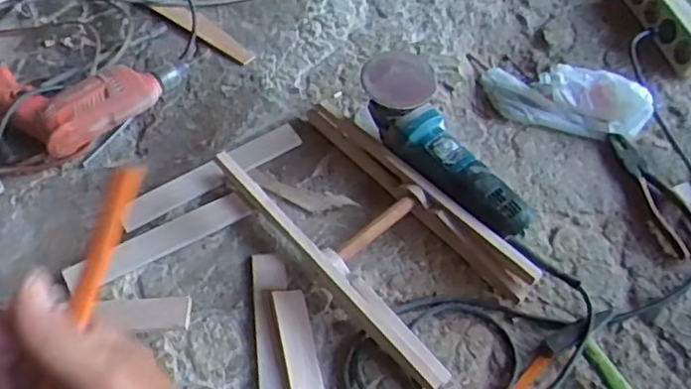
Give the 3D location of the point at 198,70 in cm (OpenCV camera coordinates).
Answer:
(-21.2, -17.8, 93.6)

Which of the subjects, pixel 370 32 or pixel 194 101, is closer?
pixel 194 101

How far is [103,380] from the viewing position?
0.309 metres

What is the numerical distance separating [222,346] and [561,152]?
0.523 m

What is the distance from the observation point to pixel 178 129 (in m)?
0.881

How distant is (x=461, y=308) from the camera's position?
0.746m

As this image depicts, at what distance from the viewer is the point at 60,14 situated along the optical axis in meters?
1.004

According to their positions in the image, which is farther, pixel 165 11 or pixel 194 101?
pixel 165 11

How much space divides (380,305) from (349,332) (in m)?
0.056

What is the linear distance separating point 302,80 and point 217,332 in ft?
1.273

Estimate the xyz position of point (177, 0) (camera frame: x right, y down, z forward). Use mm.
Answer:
(-263, -304, 1019)

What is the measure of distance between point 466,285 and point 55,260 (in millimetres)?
481

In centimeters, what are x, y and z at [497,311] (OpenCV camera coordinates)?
(17.5, 13.4, 74.6)

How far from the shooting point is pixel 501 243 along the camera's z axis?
2.436ft

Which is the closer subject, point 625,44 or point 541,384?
point 541,384

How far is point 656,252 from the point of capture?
830mm

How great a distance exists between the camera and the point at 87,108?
2.717 ft

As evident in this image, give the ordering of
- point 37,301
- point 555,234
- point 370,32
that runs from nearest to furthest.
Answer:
point 37,301, point 555,234, point 370,32

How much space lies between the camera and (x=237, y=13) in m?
1.007

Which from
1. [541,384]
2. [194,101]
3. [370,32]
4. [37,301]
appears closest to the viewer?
[37,301]

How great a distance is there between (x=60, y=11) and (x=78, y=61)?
4.37 inches

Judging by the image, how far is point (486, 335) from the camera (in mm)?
732

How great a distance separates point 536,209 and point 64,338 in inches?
25.80
